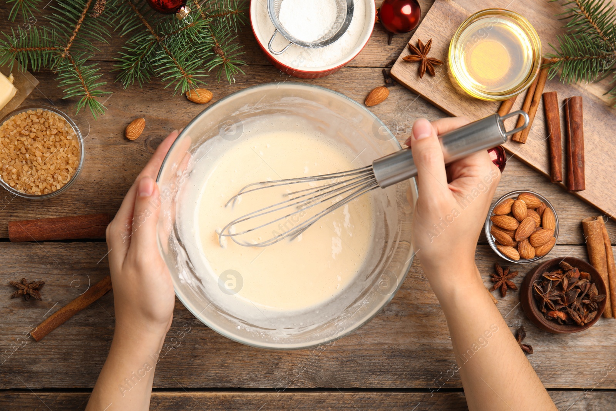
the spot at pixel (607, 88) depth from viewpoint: 42.6 cm
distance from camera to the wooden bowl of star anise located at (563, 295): 41.0 cm
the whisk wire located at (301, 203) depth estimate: 40.5 cm
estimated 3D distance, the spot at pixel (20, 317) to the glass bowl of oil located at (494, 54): 44.6 cm
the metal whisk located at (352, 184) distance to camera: 38.2 cm
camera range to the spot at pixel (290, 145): 41.2 cm
